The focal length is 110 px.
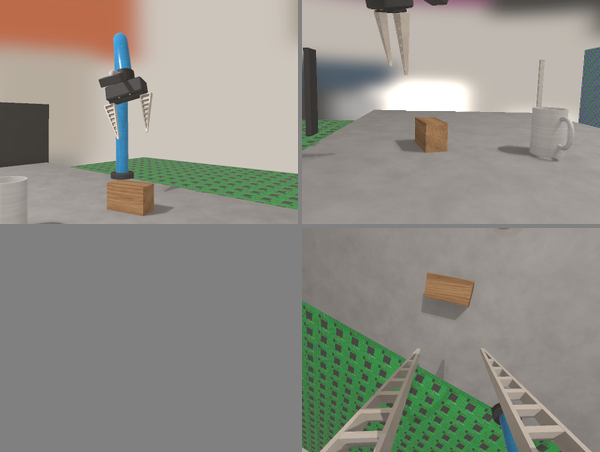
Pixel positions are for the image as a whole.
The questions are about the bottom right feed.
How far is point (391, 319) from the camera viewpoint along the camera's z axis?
35.5cm

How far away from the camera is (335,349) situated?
133.9 centimetres

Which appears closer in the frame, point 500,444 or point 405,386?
point 405,386

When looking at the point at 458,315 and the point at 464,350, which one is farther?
the point at 464,350

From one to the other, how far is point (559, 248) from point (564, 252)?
0.014 meters

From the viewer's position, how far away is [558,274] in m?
0.238

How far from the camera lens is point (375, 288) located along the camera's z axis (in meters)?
0.335

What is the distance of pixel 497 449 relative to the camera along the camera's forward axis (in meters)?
1.273

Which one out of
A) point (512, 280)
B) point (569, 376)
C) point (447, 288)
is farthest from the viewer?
point (569, 376)

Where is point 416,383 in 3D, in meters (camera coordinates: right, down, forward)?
(-0.399, 0.500, 1.232)

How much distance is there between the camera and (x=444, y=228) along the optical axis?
255 millimetres

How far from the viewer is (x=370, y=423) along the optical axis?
5.429 feet

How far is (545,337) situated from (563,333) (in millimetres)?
39

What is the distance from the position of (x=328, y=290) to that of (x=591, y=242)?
2.381 ft

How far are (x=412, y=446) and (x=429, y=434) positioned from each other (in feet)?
1.487

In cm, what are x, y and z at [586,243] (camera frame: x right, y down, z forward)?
(27.4, -19.4, 21.6)

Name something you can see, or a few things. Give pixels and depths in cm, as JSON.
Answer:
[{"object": "block", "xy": [449, 288], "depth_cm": 23.2}]

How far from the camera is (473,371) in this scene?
0.349m
